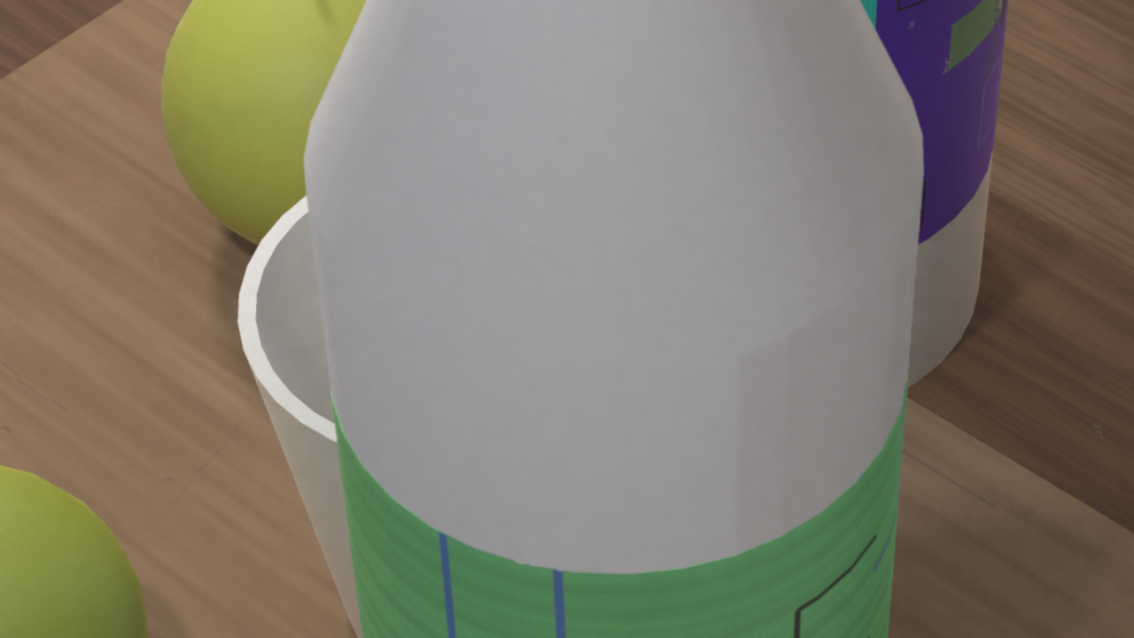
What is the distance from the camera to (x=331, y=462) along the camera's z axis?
0.478 meters

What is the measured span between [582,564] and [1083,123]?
670mm

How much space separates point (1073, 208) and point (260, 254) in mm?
570

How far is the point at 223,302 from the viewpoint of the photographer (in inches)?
23.72

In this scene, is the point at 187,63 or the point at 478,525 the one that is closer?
the point at 478,525

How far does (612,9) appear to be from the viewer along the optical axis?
1.025 feet

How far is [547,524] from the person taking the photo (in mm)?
349

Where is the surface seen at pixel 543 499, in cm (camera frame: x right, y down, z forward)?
(-0.3, 2.2, 34.6)

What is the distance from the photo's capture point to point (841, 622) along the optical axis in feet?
1.252

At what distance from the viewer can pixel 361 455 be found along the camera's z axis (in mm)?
366

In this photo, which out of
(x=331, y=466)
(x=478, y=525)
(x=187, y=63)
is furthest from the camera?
(x=187, y=63)

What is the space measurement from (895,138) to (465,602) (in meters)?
0.081

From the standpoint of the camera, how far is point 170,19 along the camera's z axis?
26.30 inches

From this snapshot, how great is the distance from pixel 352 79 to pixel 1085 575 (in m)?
0.250

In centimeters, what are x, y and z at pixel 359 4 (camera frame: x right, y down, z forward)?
(-4.1, -6.2, 57.4)

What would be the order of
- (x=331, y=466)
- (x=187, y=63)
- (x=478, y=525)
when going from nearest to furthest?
1. (x=478, y=525)
2. (x=331, y=466)
3. (x=187, y=63)

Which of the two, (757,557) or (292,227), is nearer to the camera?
(757,557)

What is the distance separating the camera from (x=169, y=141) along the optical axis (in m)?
0.593

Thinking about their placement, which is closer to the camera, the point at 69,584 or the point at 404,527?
the point at 404,527

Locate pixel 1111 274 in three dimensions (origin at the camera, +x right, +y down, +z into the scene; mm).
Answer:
(113, -9, 601)

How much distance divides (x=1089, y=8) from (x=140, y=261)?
1.464 ft

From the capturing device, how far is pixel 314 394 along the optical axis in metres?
0.523

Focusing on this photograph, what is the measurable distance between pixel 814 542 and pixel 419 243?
0.068 meters
